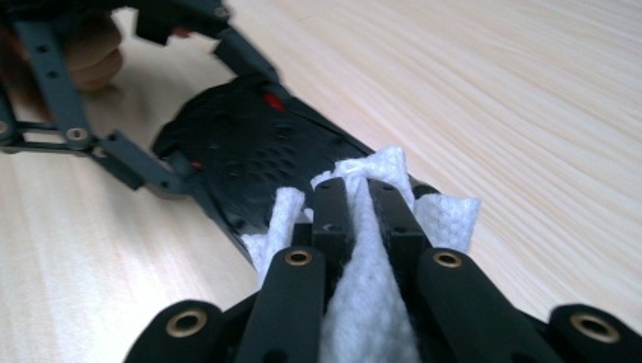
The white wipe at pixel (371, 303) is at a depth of six centimetres.
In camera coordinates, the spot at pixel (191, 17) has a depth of sixteen centimetres.
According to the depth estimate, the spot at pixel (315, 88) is twenty-two centimetres from the camera.
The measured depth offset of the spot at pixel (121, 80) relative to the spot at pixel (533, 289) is eight centimetres.
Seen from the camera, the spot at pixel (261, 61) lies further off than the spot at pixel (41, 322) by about four centimetres.
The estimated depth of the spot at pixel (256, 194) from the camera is thirteen centimetres.
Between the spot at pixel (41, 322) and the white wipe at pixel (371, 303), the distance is fourteen centimetres.
